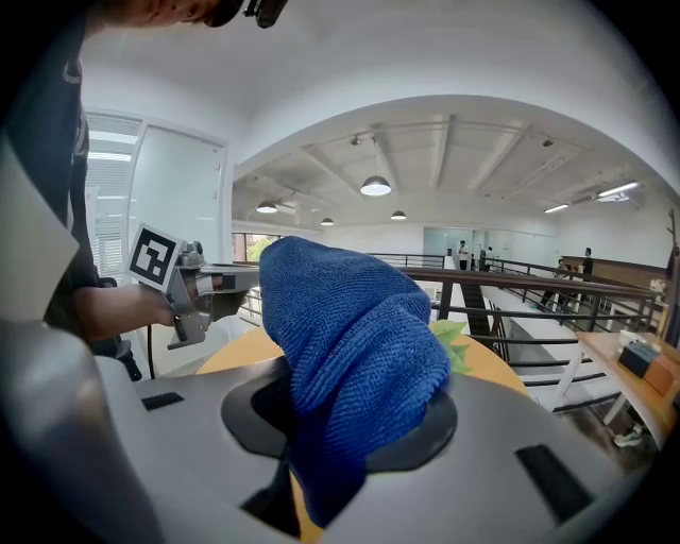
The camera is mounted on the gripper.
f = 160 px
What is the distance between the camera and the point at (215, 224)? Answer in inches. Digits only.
56.3
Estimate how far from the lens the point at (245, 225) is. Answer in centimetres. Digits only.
422.8
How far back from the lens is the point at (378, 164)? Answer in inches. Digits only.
153.1
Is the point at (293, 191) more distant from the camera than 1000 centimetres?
No.
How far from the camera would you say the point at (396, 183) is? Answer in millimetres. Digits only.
5056
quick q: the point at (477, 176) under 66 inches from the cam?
No.
